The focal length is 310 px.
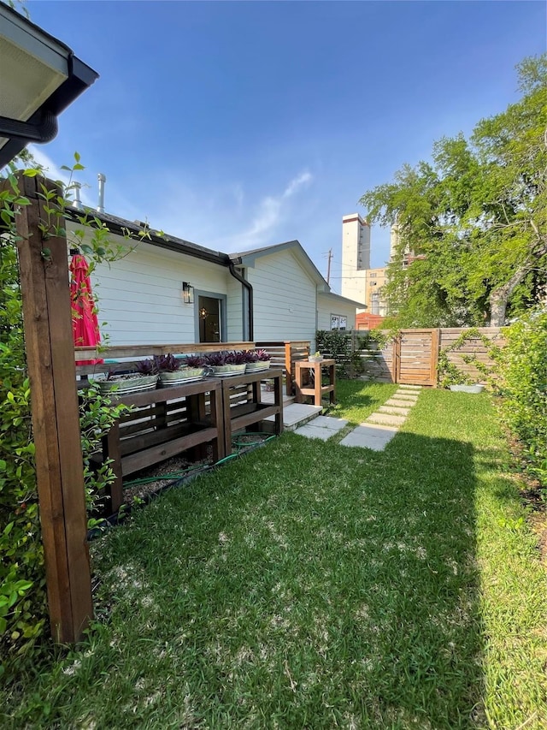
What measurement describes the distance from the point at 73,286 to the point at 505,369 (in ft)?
15.1

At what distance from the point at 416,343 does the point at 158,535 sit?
25.7 ft

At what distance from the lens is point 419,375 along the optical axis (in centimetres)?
817

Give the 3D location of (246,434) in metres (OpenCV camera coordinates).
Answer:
(-0.37, 0.96, 4.25)

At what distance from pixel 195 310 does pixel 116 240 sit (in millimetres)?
1916

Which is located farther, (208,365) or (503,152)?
(503,152)

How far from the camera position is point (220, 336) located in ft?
23.6

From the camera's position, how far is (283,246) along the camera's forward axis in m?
7.95

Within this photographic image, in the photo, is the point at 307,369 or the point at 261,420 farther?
the point at 307,369

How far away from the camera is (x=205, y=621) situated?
4.68 ft

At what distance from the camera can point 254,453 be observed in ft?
11.6

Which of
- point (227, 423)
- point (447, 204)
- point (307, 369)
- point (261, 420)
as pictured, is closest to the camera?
point (227, 423)

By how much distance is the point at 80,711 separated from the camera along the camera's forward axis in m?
1.07

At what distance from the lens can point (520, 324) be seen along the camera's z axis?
10.7ft

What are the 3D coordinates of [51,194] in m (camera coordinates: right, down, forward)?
(-0.84, -0.64, 1.16)

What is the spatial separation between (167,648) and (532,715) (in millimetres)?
1375

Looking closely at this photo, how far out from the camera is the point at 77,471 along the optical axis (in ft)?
4.29

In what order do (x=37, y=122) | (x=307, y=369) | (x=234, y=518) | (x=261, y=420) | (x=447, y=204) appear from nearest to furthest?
(x=37, y=122) < (x=234, y=518) < (x=261, y=420) < (x=307, y=369) < (x=447, y=204)

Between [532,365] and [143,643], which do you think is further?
[532,365]

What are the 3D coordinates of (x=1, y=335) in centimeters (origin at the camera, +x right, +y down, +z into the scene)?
(-112, -12, 126)

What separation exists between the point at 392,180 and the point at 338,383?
33.3 ft

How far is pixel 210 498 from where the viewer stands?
253cm

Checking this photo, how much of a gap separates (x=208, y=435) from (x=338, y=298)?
34.4 ft
